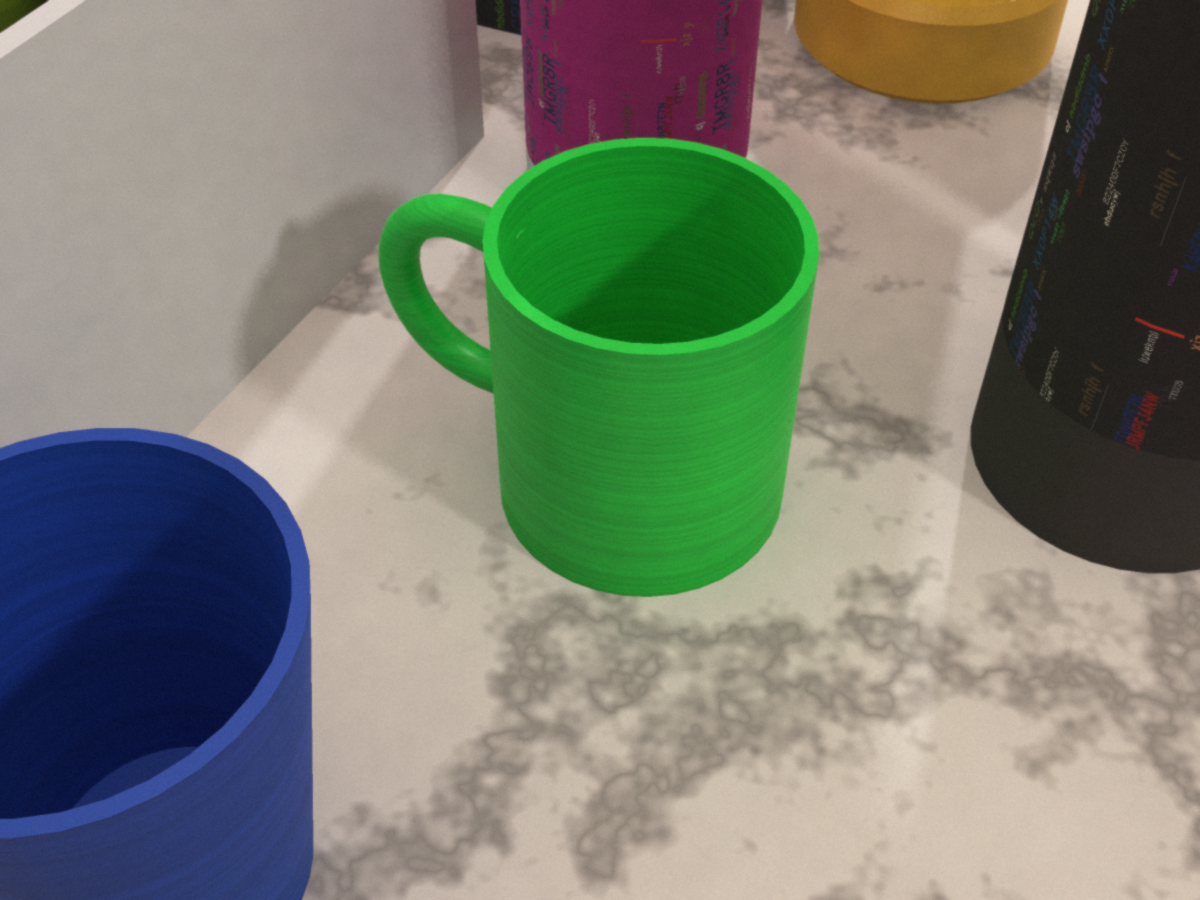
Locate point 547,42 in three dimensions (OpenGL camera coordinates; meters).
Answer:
(-0.014, 0.108, -0.384)

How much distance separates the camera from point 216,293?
14.18 inches

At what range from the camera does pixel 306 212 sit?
0.38 m

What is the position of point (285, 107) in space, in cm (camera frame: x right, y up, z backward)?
(-7.8, 8.5, -35.8)

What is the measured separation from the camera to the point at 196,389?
1.205 feet

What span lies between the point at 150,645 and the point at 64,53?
118mm

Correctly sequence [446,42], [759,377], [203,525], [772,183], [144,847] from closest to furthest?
1. [144,847]
2. [203,525]
3. [759,377]
4. [772,183]
5. [446,42]

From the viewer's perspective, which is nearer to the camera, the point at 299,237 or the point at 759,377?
the point at 759,377

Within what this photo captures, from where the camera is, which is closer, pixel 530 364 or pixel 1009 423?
pixel 530 364

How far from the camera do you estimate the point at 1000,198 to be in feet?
1.44

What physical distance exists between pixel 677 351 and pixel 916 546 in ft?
0.33

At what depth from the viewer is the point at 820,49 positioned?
47.7 cm

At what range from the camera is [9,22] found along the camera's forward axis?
0.36m

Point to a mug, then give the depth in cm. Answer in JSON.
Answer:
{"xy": [621, 418], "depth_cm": 29.3}

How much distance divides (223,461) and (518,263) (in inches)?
3.95

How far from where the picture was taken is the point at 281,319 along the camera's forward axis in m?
0.39

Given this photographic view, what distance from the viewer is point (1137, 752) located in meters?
0.31

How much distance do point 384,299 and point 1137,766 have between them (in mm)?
228
